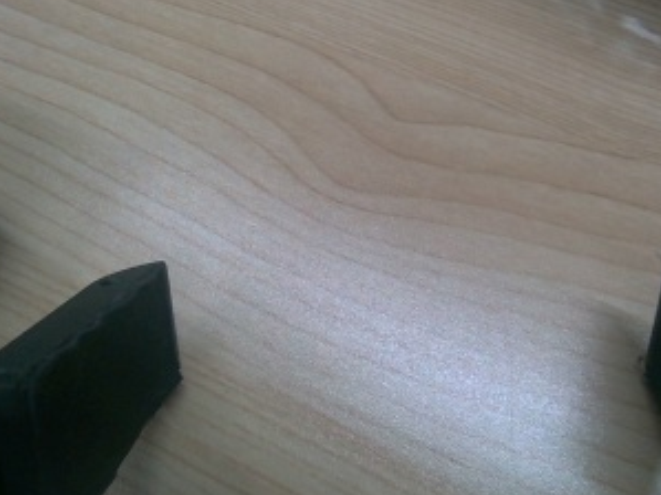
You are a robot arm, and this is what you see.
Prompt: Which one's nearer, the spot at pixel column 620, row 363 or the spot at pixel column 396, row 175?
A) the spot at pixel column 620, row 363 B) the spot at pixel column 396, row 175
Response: A

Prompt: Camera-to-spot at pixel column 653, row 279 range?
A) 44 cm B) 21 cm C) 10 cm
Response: C

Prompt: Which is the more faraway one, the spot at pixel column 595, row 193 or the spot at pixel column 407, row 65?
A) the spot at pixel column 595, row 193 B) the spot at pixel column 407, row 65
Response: B

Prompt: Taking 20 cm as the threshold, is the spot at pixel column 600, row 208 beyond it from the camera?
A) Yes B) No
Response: B

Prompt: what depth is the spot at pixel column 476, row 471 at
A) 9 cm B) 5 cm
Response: A

